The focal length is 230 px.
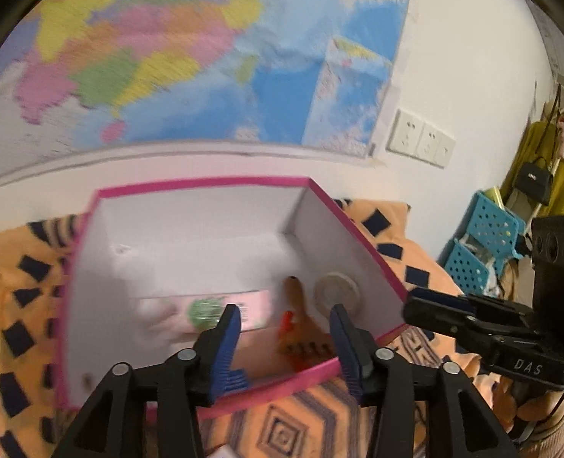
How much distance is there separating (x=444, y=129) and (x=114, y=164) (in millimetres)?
640

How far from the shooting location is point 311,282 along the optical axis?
1.035 ft

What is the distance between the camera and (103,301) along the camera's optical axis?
7.69 inches

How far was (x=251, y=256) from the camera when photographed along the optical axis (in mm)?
334

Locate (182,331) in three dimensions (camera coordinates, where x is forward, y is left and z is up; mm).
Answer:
(206, 102, -102)

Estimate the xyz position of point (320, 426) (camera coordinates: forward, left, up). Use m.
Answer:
(0.165, -0.037, -0.190)

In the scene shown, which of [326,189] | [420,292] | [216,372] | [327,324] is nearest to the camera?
[216,372]

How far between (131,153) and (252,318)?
0.855ft

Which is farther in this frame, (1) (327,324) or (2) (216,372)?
(1) (327,324)

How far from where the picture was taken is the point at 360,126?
356 mm

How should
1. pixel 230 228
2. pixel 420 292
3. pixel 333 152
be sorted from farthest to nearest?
pixel 333 152
pixel 230 228
pixel 420 292

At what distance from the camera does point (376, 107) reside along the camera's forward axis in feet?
1.116

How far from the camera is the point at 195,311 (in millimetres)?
215

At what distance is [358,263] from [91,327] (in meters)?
0.289

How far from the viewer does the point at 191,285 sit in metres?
0.272

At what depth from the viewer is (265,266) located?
1.066 feet

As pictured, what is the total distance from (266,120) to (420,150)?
34.4cm

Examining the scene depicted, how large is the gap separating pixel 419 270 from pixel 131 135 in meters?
0.535

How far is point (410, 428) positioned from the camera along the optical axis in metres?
0.037

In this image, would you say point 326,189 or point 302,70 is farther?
point 326,189

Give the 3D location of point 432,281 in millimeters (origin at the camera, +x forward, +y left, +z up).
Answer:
(382, -294, -96)

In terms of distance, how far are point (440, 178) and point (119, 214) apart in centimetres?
69.5

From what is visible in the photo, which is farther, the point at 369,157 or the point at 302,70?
the point at 369,157
